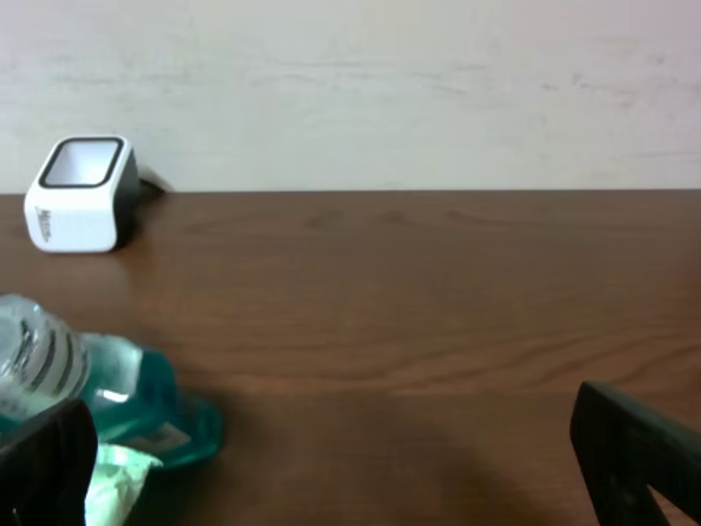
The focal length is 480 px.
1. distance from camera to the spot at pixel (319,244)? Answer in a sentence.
The camera sees the spot at pixel (319,244) at a depth of 49.8 cm.
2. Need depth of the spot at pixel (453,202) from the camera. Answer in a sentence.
The camera is separated from the spot at pixel (453,202) by 60.1 cm.
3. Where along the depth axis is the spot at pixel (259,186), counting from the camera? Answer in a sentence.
The distance between the camera and the spot at pixel (259,186) comes out to 60.2 cm.
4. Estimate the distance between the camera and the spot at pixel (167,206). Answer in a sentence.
In camera coordinates, the spot at pixel (167,206) has a depth of 56.1 cm.
